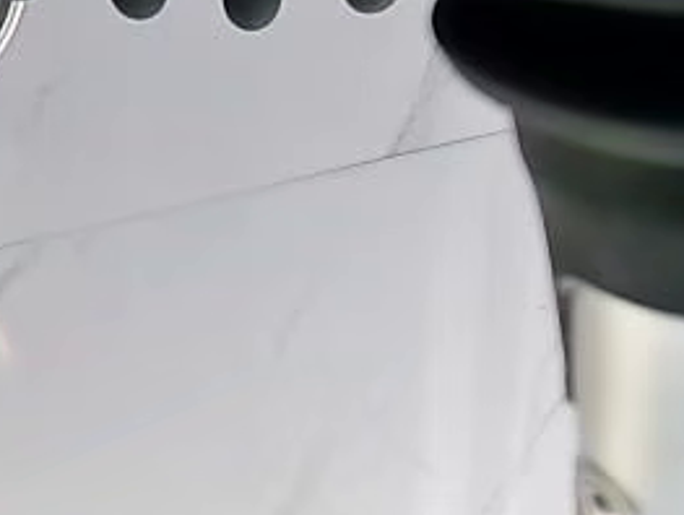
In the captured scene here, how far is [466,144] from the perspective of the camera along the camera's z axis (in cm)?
85.7

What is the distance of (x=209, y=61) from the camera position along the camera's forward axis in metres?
0.640

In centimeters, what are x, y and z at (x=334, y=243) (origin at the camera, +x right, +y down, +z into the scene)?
(-0.9, -1.7, 79.4)

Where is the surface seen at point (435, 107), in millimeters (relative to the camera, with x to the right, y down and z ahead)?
(93, -154, 811)

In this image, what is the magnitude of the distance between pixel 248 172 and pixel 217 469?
0.305 meters

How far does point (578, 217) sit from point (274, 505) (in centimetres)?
85.6

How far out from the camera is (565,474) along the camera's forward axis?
3.981ft

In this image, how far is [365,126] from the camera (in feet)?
2.510

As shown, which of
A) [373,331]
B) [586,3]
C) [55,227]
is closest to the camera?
[586,3]

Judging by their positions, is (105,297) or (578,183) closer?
(578,183)

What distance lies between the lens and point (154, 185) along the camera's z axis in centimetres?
65.2

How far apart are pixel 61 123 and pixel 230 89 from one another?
14.7cm

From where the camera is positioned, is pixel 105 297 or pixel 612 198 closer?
pixel 612 198

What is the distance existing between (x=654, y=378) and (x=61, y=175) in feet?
1.930

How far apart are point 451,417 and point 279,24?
548 mm

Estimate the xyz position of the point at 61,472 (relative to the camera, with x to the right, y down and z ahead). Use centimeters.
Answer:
(-24.6, 18.5, 69.9)

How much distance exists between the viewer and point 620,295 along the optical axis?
66mm

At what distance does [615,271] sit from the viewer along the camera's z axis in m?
0.065

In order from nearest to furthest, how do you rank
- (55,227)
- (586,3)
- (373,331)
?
(586,3) < (55,227) < (373,331)

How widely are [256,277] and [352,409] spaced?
8.85 inches

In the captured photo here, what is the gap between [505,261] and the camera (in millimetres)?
965

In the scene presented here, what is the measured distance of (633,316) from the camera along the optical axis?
0.220ft

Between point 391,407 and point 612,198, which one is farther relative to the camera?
point 391,407
